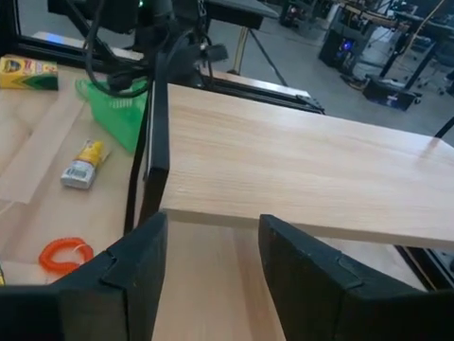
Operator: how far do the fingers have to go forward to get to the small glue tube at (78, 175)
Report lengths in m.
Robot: About 0.261 metres.
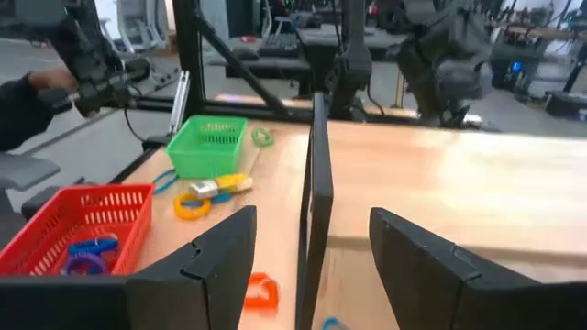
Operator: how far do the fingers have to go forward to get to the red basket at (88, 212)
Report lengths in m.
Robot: About 0.241 metres.
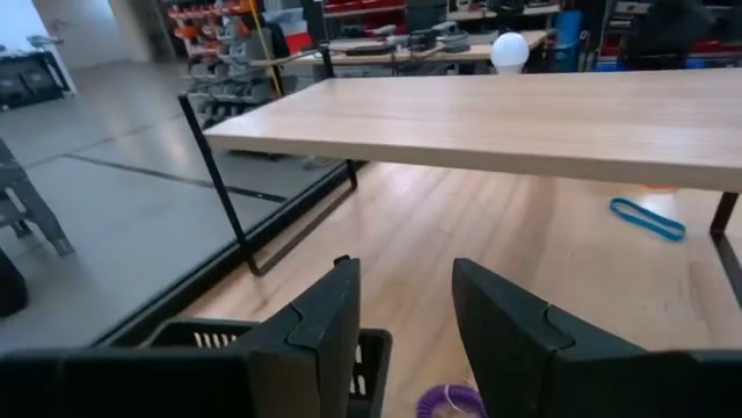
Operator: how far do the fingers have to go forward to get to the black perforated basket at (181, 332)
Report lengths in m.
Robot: About 0.112 metres.
